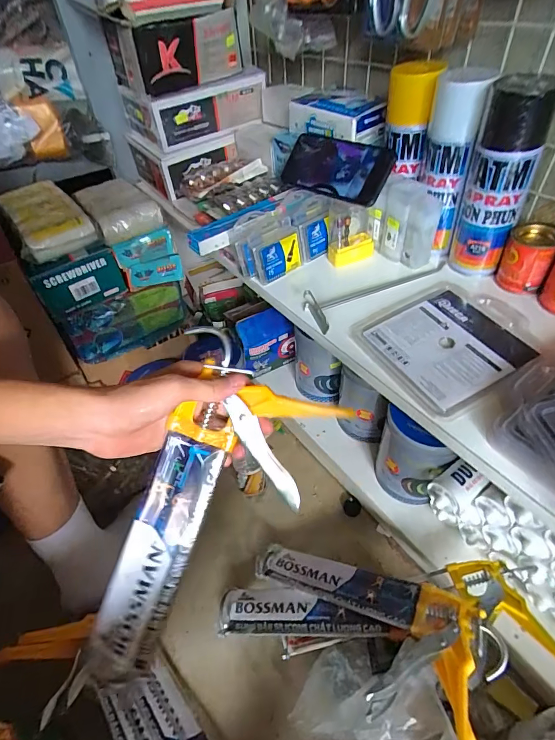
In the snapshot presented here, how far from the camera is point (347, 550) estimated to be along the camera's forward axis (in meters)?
0.647

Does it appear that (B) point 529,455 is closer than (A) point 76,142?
Yes

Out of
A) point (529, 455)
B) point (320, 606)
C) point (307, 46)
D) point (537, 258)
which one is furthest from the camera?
point (307, 46)

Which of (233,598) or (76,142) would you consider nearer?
(233,598)

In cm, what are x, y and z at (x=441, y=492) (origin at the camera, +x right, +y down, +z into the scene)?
(21.4, 15.9, 50.5)

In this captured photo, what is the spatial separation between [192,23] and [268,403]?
0.674 m

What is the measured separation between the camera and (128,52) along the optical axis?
646mm

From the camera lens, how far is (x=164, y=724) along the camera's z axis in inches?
18.88

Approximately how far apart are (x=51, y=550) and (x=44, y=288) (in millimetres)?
360

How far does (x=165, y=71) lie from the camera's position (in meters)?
0.647

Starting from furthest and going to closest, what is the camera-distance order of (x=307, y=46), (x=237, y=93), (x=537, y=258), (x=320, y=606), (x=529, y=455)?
(x=237, y=93) > (x=307, y=46) > (x=320, y=606) > (x=537, y=258) > (x=529, y=455)

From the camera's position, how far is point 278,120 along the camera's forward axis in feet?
2.290

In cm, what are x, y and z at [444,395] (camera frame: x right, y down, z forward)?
(16.7, 2.5, 38.9)

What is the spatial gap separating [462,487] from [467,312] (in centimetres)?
22.3

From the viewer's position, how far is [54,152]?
71.8 cm

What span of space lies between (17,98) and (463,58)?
71.7 cm

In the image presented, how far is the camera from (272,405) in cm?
34.9

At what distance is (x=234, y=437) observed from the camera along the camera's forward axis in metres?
0.349

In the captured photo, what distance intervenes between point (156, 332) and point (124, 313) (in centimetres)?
7.4

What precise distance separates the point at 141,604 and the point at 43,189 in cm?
63.1

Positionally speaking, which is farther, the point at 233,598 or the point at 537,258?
the point at 233,598

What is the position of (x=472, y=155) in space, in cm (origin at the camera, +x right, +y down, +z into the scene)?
(22.3, -24.5, 44.3)

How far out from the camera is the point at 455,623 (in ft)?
1.421
